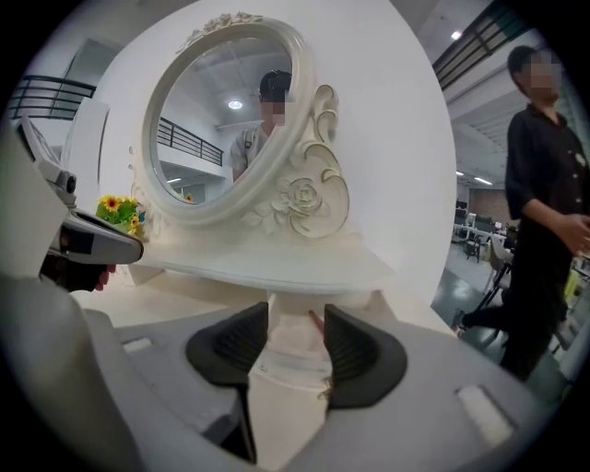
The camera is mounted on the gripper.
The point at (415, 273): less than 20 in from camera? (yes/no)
Yes.
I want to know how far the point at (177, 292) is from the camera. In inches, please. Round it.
10 in.
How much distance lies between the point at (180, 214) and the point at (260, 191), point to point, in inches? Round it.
8 in.
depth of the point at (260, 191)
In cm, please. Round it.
25 cm.
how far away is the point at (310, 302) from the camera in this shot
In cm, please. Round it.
18 cm.
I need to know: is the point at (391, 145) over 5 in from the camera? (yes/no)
Yes.
